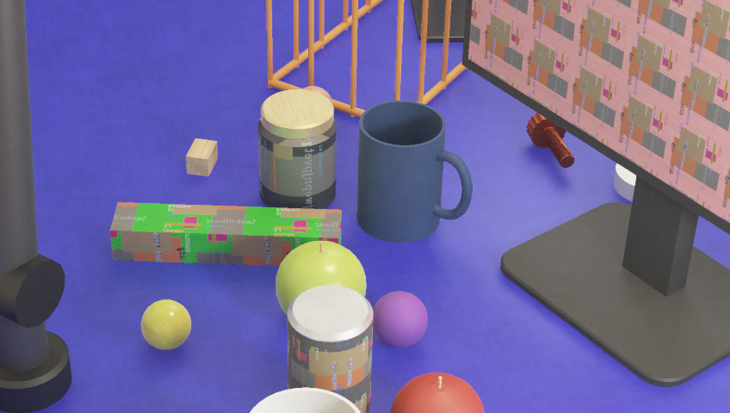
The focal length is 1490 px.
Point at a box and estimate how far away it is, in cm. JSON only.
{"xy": [217, 232], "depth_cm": 136.1}
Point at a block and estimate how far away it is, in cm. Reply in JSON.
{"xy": [201, 157], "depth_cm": 148.7}
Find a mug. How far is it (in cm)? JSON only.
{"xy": [405, 172], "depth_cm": 136.7}
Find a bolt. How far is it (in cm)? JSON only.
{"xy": [549, 138], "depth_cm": 152.4}
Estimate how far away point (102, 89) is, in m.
1.627
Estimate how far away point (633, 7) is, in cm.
123.2
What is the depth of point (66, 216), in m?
1.437
